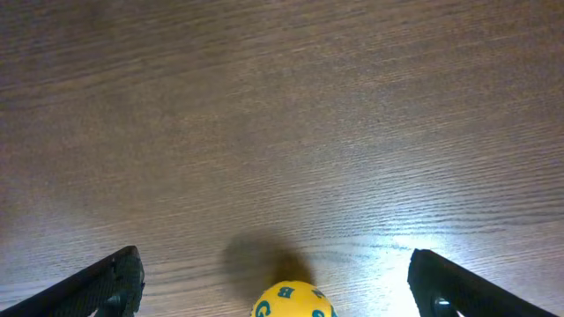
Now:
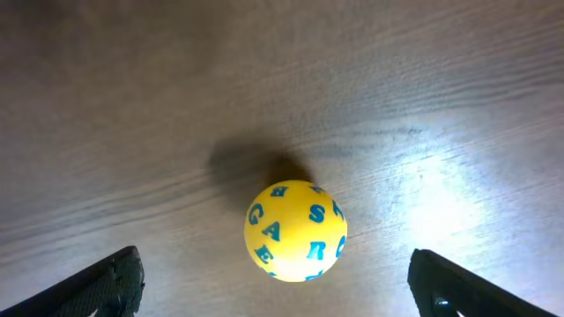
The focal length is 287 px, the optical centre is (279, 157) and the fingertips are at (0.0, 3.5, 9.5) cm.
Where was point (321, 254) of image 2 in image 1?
out of view
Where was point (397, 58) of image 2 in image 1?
[393, 189]
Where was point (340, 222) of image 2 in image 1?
out of view
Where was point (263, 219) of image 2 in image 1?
[270, 316]
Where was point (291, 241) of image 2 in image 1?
out of view
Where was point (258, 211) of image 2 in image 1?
[265, 309]
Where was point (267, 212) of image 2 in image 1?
[274, 312]
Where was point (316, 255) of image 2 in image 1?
out of view
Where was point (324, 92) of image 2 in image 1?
[332, 208]
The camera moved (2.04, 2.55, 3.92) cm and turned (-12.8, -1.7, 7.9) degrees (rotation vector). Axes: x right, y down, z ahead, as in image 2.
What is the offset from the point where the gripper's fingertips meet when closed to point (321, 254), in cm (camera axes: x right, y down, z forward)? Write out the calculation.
Match in image 1: out of view, so can't triangulate
Estimated depth ≈ 16.3 cm
Right of the camera = (x - centre x) * depth / focal length = (321 - 279) * 16.3 / 287 = 2.4 cm
Down from the camera = (y - centre y) * depth / focal length = (254 - 157) * 16.3 / 287 = 5.5 cm
From the fingertips = (right, down, depth) - fingertips = (2.4, 5.5, 16.3) - (0.0, 3.5, 9.5) = (2.4, 2.0, 6.8) cm
Between the fingers? no
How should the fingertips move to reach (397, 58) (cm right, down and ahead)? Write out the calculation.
Match in image 1: (393, 189)
Lens distortion: small
Corrected for the turn = (393, 189) rotated by (12.8, 1.7, -7.9) degrees = (403, 108)
Shift in y = 108 - 58 = 50 px
Pixels from centre = 108 - 157 = -49 px
Depth = (focal length * move down - pixels from centre * move ahead) / shift = (287 * 2.55 - (-49) * 3.92) / 50 = (731.85 - (-192.08)) / 50 = 923.93 / 50 = 18.5 cm
Right of the camera = (x - centre x) * depth / focal length = (397 - 279) * 18.5 / 287 = 7.6 cm
Down from the camera = (y - centre y) * depth / focal length = (58 - 157) * 18.5 / 287 = -6.4 cm
From the fingertips = (right, down, depth) - fingertips = (7.6, -6.4, 18.5) - (0.0, 3.5, 9.5) = (7.6, -9.9, 9.0) cm
Between the fingers? no
